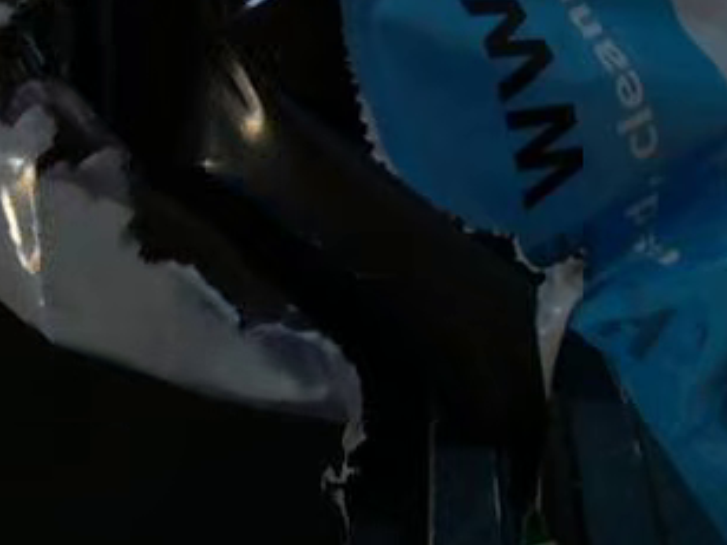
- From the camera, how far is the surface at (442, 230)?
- It's roughly 3.5 inches from the lens.
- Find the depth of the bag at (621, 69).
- 4.2 inches or so.
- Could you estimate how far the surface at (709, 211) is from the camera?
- Roughly 4.6 inches.
